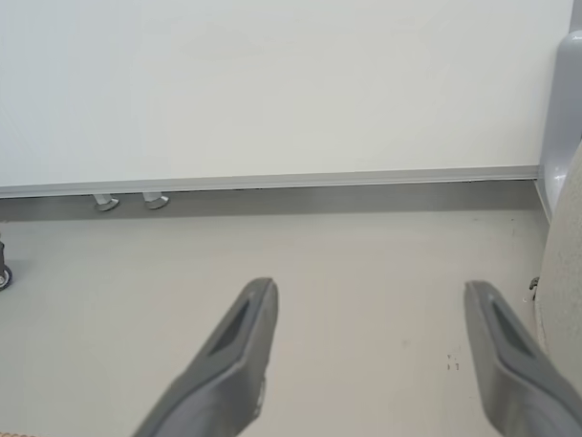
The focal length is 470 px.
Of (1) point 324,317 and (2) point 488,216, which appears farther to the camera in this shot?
(2) point 488,216

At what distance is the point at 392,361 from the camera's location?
461mm

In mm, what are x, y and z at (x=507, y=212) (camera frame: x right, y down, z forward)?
(295, -8, 608)

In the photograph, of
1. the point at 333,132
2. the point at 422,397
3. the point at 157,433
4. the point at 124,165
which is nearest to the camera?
the point at 157,433

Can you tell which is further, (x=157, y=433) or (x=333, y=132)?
(x=333, y=132)

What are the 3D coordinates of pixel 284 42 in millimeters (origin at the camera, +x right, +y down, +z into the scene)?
(-6, -194, 543)

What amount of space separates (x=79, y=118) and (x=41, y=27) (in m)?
0.115

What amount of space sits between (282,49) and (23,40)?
317 mm

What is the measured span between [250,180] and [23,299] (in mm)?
348

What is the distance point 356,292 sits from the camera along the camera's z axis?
0.551 metres

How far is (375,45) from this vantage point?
51.9cm

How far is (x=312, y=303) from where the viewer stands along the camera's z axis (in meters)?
0.551

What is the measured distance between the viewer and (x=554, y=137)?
515 mm

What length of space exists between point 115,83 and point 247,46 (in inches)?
7.17

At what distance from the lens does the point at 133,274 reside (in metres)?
0.666

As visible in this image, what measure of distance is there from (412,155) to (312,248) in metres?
0.180

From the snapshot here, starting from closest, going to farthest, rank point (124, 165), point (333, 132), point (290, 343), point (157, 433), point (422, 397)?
point (157, 433), point (422, 397), point (290, 343), point (333, 132), point (124, 165)

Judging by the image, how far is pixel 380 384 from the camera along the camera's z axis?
0.442 metres

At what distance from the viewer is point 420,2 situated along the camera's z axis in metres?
0.483

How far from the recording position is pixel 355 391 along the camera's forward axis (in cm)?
44.3

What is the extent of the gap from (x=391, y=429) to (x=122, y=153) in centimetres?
50.8

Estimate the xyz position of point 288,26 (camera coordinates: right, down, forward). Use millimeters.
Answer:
(-1, -208, 530)

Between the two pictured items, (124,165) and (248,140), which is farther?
(124,165)
